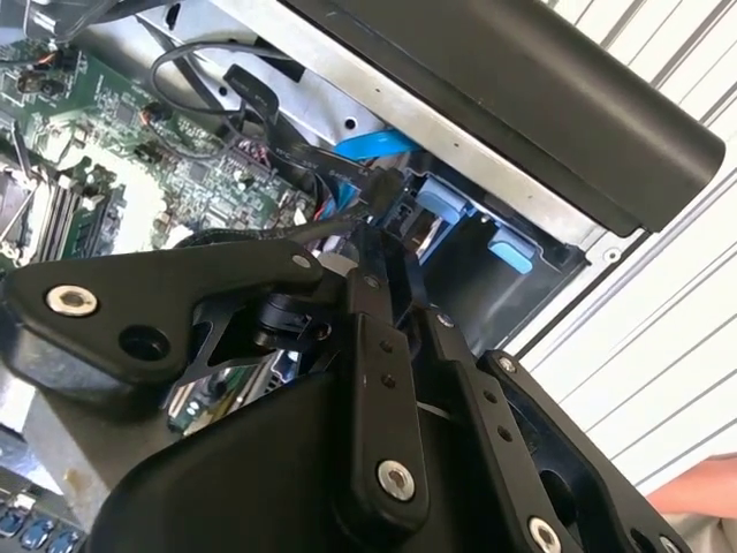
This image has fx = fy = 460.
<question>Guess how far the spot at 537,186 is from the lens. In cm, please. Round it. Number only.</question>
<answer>14</answer>
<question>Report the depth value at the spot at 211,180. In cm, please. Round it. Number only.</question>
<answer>32</answer>
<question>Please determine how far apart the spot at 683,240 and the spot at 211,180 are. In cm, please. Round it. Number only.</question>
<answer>32</answer>
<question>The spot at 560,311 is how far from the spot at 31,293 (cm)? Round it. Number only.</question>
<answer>15</answer>
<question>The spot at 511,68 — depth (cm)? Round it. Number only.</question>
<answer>13</answer>
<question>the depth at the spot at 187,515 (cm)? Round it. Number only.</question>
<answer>6</answer>
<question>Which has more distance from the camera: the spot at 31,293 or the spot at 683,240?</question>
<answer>spot at 683,240</answer>
